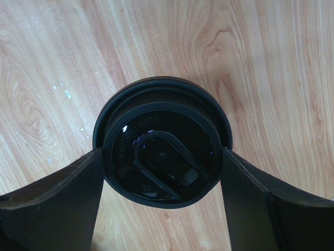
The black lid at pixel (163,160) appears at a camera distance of 0.145 m.
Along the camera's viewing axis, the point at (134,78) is 0.229 m out.
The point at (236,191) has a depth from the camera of 0.109 m.
